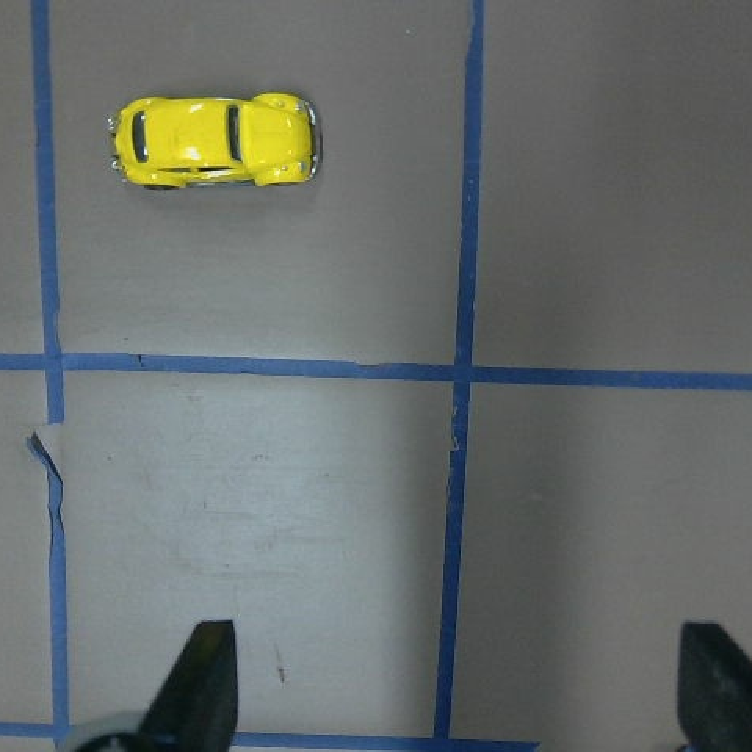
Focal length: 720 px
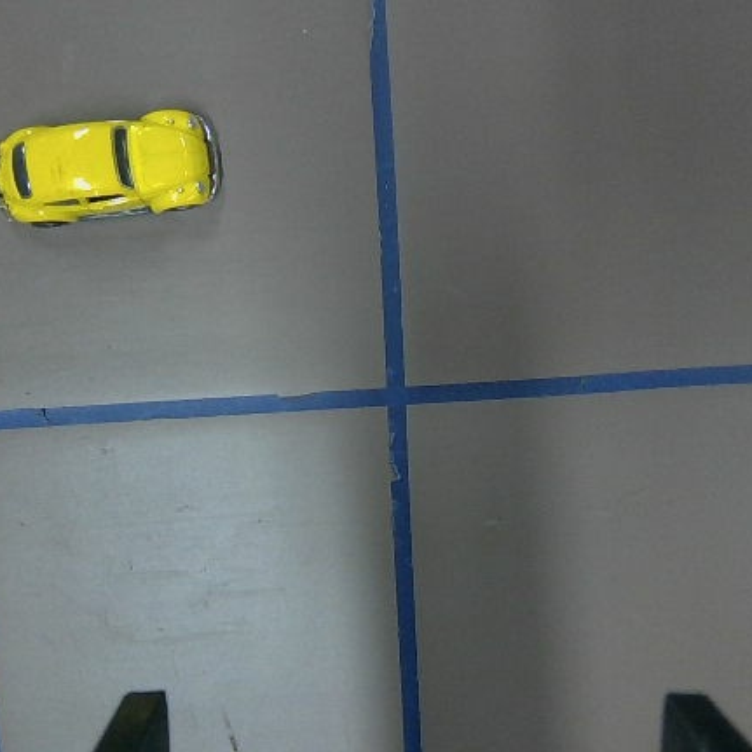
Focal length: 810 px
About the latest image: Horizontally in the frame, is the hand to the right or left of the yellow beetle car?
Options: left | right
right
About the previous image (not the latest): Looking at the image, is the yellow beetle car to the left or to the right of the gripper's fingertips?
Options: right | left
left
